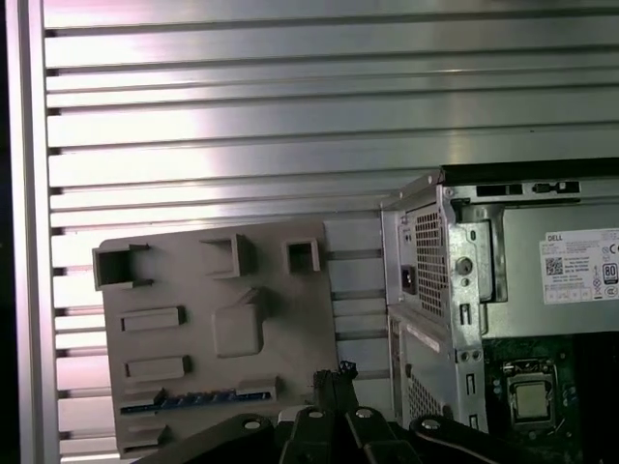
Question: Compute the depth of the grey fixture plate @ <194, 280> in camera coordinates. Answer in centimetres. Just the number.
Answer: 36.9

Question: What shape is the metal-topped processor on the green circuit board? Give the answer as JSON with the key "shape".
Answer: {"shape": "square"}

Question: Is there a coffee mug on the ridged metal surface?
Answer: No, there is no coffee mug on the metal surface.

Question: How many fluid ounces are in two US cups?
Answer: 16 fluid ounces

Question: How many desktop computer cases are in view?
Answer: There is one computer case in view.

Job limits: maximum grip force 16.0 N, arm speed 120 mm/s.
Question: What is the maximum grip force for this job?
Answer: 16.0 N

